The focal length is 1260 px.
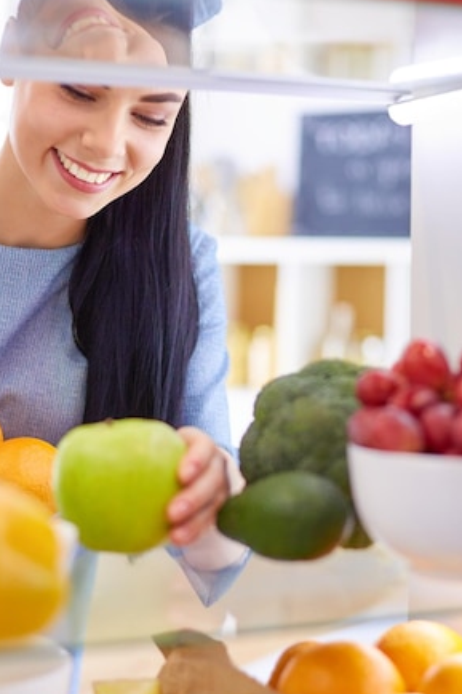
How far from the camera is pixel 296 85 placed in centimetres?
87

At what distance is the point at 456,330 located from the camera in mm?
999

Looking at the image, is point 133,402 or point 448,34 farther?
point 133,402

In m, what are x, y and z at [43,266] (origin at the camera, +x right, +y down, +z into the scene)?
(-0.19, -0.08, 1.30)

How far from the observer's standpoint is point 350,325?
4352 mm

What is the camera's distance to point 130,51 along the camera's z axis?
76 cm

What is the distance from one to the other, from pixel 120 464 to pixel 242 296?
3730 millimetres

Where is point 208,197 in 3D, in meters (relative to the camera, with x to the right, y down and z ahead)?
(-0.08, -0.50, 4.25)

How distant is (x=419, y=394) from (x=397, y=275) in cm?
349

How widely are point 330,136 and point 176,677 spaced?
3666 mm

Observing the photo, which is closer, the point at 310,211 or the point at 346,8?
the point at 346,8

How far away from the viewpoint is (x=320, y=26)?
759mm

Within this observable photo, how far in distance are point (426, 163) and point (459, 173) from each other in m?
0.04

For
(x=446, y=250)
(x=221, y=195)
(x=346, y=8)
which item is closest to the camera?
(x=346, y=8)

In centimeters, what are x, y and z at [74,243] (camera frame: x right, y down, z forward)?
(-17, -11, 134)

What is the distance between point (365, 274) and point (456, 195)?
3371 mm

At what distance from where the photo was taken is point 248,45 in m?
0.74

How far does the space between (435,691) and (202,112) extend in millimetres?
3662

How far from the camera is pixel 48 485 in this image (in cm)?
88

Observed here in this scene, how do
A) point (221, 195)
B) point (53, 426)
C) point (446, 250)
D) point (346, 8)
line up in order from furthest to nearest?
point (221, 195), point (53, 426), point (446, 250), point (346, 8)

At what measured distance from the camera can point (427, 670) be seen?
824 millimetres

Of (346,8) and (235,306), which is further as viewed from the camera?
(235,306)

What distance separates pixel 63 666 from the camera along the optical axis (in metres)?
0.71
